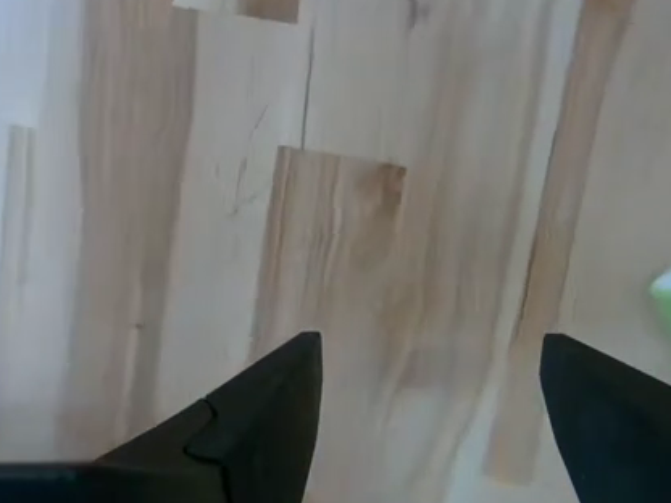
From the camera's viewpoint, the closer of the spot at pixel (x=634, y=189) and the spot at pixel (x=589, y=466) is the spot at pixel (x=589, y=466).
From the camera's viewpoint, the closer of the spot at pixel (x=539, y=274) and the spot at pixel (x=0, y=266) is the spot at pixel (x=539, y=274).
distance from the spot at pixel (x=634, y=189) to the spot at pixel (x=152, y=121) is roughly 6.4 in
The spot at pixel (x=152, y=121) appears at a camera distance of 7.4 in.
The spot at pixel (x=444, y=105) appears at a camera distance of 6.6 in.
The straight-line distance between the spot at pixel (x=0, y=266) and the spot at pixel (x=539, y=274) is 7.7 in.
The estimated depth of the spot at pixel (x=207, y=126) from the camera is 7.3 in.
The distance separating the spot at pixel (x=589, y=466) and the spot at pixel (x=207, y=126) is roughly 6.1 in.
